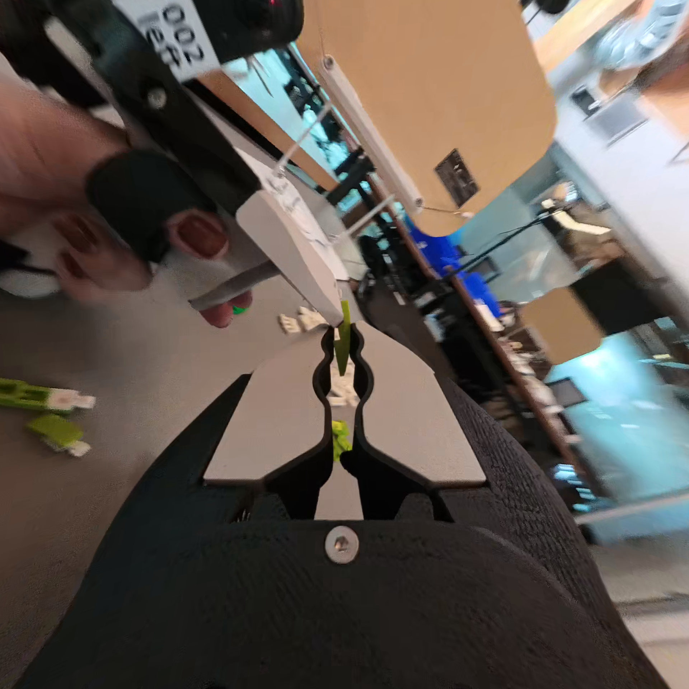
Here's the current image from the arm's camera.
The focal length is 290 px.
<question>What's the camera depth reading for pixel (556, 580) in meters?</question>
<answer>The camera is 0.049 m from pixel (556, 580).</answer>
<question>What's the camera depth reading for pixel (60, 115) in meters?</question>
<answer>The camera is 0.094 m from pixel (60, 115).</answer>
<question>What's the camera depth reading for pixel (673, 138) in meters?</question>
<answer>The camera is 2.722 m from pixel (673, 138).</answer>
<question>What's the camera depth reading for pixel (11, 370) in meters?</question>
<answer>The camera is 0.119 m from pixel (11, 370).</answer>
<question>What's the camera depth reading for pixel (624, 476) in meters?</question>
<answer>The camera is 3.030 m from pixel (624, 476).</answer>
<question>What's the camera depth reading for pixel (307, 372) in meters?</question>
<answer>The camera is 0.096 m from pixel (307, 372).</answer>
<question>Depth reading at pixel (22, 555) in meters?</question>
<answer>Depth: 0.098 m.</answer>
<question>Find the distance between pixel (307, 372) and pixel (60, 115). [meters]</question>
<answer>approx 0.116 m</answer>
